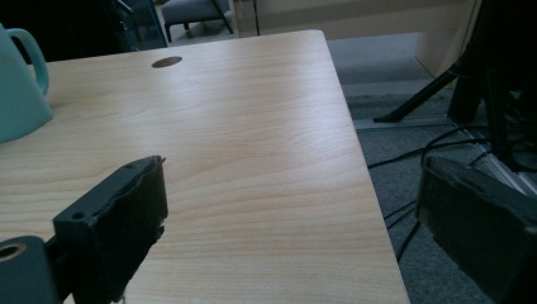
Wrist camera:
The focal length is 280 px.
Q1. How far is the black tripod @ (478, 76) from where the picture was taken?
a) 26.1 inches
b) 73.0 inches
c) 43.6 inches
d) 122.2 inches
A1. c

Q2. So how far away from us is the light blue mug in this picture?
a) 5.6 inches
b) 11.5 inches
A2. b

